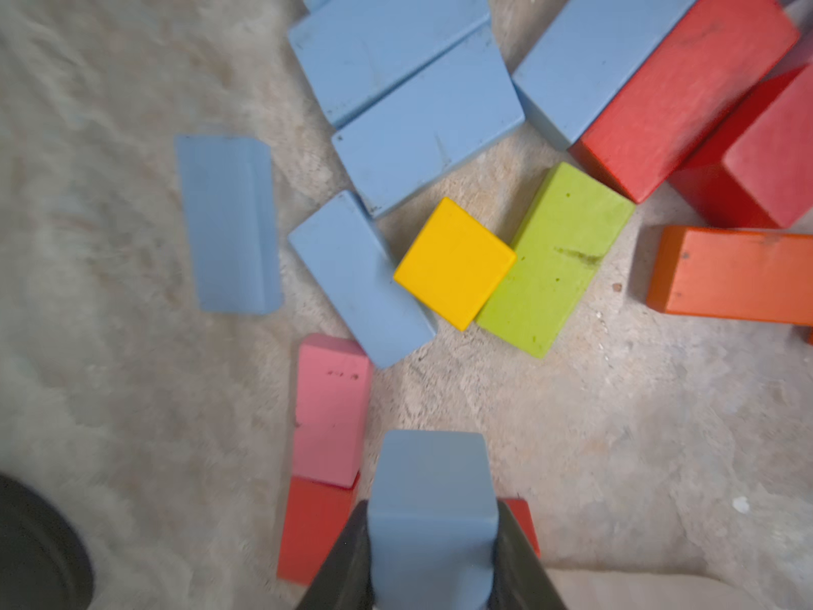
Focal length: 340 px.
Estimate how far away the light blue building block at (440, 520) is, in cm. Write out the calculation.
Real size ≈ 2.7 cm
Endpoints: (367, 520), (498, 520)
Size in pixels = 498 − 367 = 131 px
Distance from the camera = focal length × real size ÷ size in pixels = 340 × 2.7 ÷ 131 = 7.0 cm
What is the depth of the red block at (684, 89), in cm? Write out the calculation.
Real size ≈ 2.9 cm
Endpoints: (650, 56), (718, 122)
Size in pixels = √((718 − 650)² + (122 − 56)²) = 95 px
Distance from the camera = focal length × real size ÷ size in pixels = 340 × 2.9 ÷ 95 = 10.4 cm
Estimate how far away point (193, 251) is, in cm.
12.4
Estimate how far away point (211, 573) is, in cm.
18.4
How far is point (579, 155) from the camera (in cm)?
11.8
